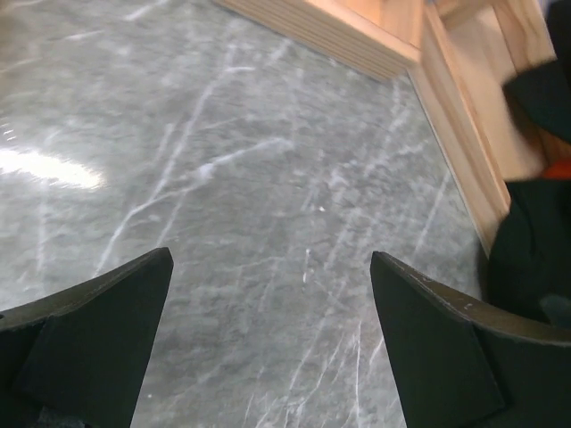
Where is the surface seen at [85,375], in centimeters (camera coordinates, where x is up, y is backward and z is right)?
(-4.0, -8.7, -5.0)

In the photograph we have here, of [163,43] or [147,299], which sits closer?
[147,299]

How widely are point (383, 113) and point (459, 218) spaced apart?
177 millimetres

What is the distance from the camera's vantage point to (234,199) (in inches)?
12.01

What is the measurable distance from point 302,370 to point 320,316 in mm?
53

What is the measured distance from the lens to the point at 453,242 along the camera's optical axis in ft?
1.460

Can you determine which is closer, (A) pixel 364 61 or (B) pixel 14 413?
(B) pixel 14 413

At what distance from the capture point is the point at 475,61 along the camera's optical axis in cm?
47.8

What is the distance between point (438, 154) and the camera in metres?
0.437

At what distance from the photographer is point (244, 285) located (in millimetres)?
307

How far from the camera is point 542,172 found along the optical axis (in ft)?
1.793

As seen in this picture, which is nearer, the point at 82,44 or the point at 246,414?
the point at 82,44

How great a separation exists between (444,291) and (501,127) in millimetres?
508

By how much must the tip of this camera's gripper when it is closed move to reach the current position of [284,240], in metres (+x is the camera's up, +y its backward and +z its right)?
(-0.005, -0.178, 0.006)

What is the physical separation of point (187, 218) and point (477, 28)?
1.575 feet

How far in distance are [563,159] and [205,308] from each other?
59.1 centimetres

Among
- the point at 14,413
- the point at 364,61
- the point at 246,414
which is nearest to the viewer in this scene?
the point at 14,413

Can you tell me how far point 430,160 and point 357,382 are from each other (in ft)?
0.894

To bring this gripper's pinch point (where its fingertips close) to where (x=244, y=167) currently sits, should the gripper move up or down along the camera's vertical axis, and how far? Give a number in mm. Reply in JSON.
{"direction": "up", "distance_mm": 61}

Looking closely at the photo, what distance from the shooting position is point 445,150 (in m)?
0.436

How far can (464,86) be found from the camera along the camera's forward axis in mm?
385

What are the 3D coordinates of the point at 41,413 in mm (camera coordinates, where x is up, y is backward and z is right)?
(-43, -75, -53)

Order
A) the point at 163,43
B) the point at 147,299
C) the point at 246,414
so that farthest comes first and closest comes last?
the point at 246,414 → the point at 163,43 → the point at 147,299

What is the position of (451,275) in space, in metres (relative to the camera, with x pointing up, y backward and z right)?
(-0.075, -0.440, 0.213)

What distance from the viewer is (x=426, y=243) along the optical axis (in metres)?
0.421

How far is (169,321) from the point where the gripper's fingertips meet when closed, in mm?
165

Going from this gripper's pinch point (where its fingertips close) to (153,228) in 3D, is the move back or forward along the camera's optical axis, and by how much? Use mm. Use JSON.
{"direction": "forward", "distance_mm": 123}
